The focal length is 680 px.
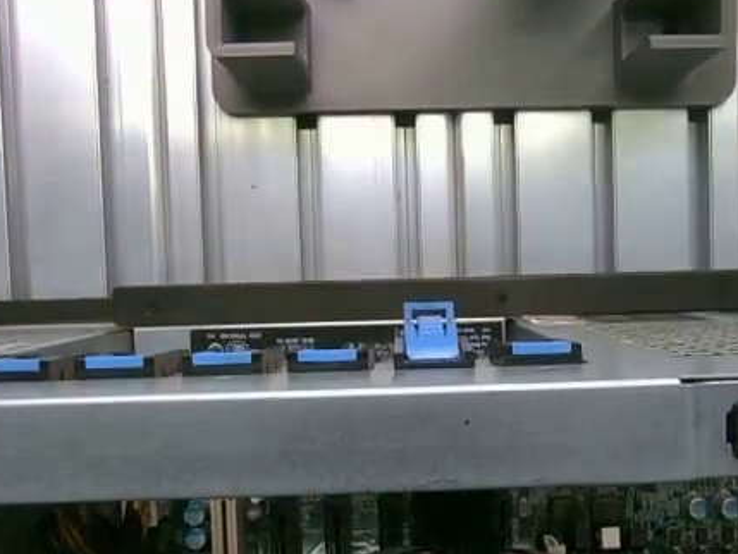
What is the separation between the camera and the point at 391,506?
0.840 feet

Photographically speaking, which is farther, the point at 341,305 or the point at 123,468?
the point at 341,305

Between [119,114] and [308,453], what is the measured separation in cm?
22.0

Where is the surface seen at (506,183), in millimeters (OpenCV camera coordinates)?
(56, -38, 274)

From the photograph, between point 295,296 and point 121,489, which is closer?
point 121,489

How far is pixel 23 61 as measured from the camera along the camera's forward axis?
287 millimetres

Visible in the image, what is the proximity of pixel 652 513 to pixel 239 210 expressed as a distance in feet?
0.664

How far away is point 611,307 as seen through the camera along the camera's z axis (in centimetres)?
25.4

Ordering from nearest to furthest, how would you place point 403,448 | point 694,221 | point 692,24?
point 403,448
point 692,24
point 694,221

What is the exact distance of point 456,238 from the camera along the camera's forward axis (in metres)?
0.275

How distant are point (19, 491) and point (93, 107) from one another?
0.690ft

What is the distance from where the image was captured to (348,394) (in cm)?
10.7

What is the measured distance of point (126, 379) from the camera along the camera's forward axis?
126 mm

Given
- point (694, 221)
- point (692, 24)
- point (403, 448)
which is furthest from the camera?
point (694, 221)

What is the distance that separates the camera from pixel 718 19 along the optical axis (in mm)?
228

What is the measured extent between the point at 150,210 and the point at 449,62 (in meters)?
0.135

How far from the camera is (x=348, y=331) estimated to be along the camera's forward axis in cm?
26.0

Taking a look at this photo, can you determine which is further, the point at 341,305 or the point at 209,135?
the point at 209,135

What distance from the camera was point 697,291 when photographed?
0.251 m

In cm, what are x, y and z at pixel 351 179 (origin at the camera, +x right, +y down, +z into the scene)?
(-0.7, -3.9, 27.8)

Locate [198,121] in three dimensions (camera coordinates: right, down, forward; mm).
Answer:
(-69, -63, 283)

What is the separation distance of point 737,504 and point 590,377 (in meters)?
0.181

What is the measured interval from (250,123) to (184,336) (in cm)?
9.0
